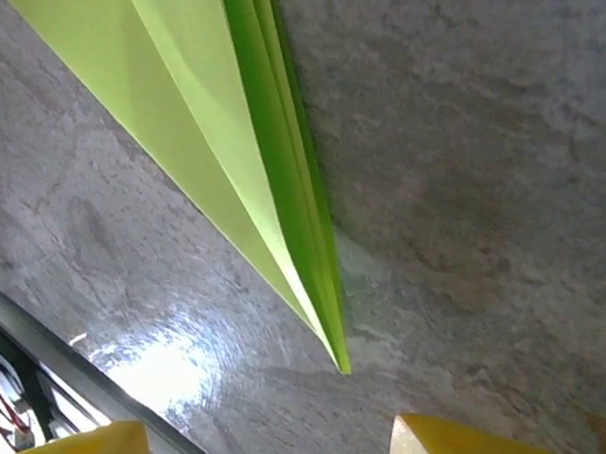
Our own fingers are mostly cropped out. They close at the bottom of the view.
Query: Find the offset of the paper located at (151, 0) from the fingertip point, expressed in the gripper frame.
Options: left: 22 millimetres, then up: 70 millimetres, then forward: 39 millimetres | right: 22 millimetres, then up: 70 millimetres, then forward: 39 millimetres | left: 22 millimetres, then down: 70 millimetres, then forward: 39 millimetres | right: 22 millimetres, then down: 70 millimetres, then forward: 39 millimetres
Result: left: 22 millimetres, then up: 70 millimetres, then forward: 39 millimetres
